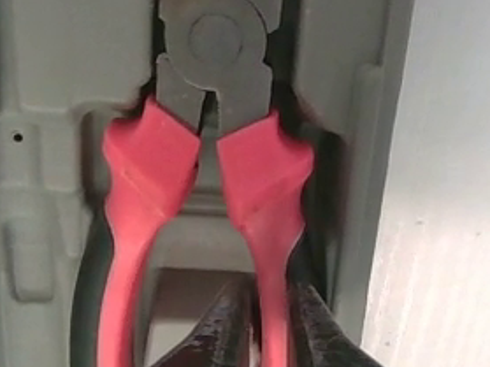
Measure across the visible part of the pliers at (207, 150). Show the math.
Physical span ~ 4.2 cm
Endpoints: (104, 138), (314, 163)
Apparent span = sqrt((314 - 104)**2 + (163 - 138)**2) = 211 px
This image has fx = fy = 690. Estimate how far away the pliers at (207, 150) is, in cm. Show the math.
Depth = focal length * physical span / apparent span = 690 * 4.2 / 211 = 13.7 cm
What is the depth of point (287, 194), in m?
0.139
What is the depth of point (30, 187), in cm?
14.9
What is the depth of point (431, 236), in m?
0.176
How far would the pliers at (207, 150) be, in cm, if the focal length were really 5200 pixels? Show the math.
Depth = focal length * physical span / apparent span = 5200 * 4.2 / 211 = 103.5 cm
